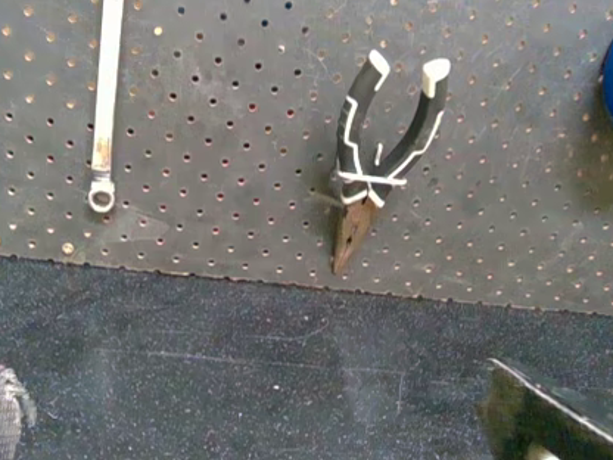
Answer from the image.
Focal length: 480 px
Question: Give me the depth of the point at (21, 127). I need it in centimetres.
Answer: 29.9 cm

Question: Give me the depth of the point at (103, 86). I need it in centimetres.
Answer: 29.6 cm

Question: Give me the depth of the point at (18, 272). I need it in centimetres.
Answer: 32.5 cm

